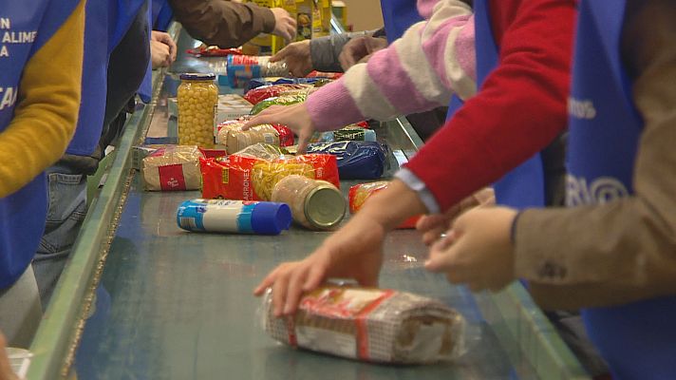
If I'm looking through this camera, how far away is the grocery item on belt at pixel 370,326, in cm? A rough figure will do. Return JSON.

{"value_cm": 183}

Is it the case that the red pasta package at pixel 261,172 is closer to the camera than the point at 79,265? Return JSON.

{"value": false}

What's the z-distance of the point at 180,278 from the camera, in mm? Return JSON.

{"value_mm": 2236}

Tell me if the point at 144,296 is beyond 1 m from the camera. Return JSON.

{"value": true}

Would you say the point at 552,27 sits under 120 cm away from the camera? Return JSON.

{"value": false}

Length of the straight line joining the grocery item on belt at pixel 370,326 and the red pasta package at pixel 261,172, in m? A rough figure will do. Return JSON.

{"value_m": 0.77}

